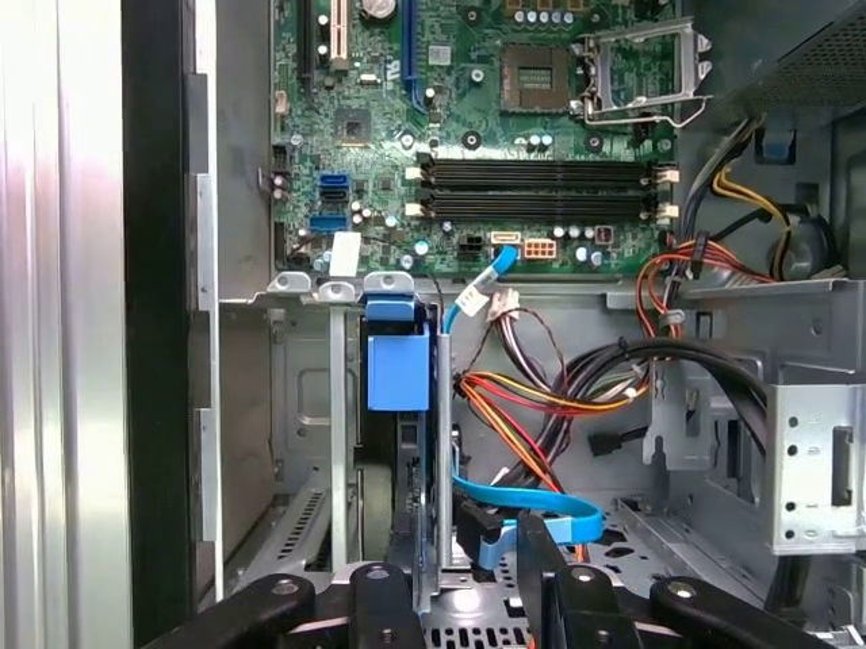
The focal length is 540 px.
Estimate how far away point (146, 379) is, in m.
0.167
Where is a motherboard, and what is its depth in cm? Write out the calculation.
Location: (430, 134)
Endpoints: (274, 138), (674, 138)
Apparent size = 674 - 274 = 400 px
Actual size ≈ 24.3 cm
Depth = focal length × actual size / apparent size = 540 × 24.3 / 400 = 32.8 cm
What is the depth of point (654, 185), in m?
0.317
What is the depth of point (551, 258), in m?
0.325
